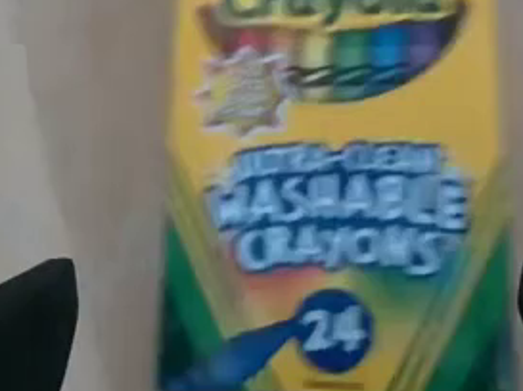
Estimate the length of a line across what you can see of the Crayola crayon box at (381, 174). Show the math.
Real size ≈ 6.9 cm
Edge pixels: (171, 166), (502, 179)
Size in the image = √((502 − 171)² + (179 − 166)²) = 331 px
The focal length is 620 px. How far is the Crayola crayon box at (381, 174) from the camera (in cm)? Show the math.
Depth = focal length × real size / size in the image = 620 × 6.9 / 331 = 12.9 cm
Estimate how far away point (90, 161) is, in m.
0.165
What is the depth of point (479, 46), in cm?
13.4
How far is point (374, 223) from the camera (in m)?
0.126
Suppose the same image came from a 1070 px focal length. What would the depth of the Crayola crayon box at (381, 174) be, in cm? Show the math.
Depth = focal length × real size / size in the image = 1070 × 6.9 / 331 = 22.3 cm
